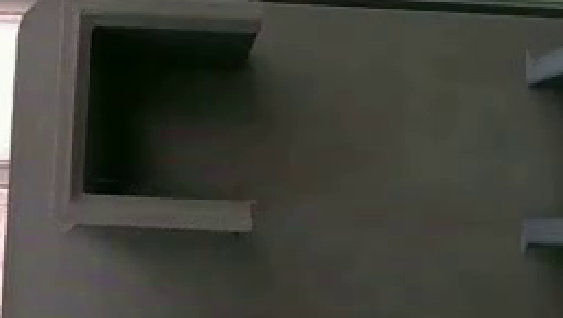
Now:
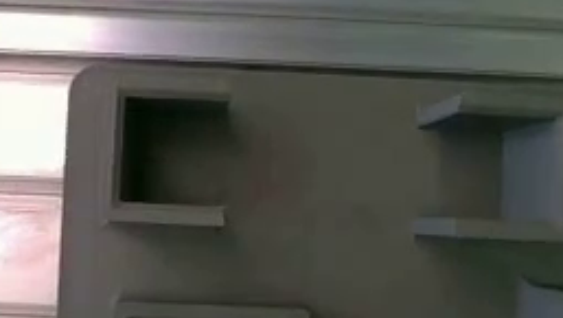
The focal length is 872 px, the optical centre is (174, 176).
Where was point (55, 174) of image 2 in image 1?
[1, 155]
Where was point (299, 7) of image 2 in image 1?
out of view
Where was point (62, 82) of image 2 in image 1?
[10, 22]
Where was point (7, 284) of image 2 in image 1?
out of view
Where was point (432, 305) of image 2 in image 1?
out of view
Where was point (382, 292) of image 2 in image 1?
out of view
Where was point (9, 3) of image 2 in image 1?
out of view
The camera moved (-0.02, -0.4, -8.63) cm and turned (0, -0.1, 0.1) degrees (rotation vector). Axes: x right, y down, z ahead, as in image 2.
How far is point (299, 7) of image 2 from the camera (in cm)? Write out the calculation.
Same point in image 1: out of view, so can't triangulate
Depth by eye ~ 27.7 cm
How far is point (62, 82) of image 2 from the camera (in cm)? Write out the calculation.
Same point in image 1: (10, 22)
Lens distortion: small
Corrected for the turn = (10, 22) rotated by (0, 0.1, -0.1) degrees = (11, 22)
Shift in y = 22 - 82 = -60 px
Pixels from centre = 22 - 176 = -154 px
Depth = (focal length * move down - pixels from centre * move ahead) / shift = (872 * (-0.4) - (-154) * (-8.63)) / (-60) = (-348.8 - 1329.02) / (-60) = -1677.82 / (-60) = 28.0 cm
